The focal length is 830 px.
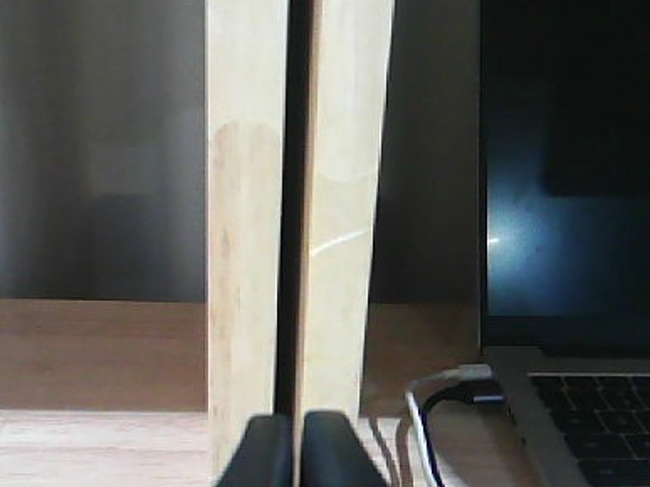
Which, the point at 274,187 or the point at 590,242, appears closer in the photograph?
the point at 274,187

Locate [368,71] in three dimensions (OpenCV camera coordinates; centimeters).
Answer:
(0.9, -3.7, 18.0)

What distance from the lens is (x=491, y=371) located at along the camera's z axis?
17.42 inches

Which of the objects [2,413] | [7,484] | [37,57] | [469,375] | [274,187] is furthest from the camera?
[37,57]

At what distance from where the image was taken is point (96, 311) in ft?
1.658

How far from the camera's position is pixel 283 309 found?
0.666 ft

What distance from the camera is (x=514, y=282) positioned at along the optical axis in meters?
0.470

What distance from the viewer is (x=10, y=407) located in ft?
1.303

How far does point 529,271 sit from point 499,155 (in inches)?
2.65

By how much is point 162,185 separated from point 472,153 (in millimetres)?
210

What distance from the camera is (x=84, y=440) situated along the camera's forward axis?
1.242 ft

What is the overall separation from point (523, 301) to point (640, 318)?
2.65 inches

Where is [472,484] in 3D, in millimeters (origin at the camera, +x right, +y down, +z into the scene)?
(65, 107, 368)

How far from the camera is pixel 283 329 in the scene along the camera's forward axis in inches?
8.05

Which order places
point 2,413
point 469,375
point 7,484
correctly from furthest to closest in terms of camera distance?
1. point 469,375
2. point 2,413
3. point 7,484

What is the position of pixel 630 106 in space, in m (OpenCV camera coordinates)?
(0.169, -0.076, 0.470)

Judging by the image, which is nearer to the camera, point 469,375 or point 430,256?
point 469,375

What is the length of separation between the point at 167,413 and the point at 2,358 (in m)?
0.103

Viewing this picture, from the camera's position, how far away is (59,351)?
0.454m

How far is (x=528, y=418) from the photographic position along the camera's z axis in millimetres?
404

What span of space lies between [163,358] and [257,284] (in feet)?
0.923

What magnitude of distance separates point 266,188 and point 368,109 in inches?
1.11

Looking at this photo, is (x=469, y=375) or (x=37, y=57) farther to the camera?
(x=37, y=57)
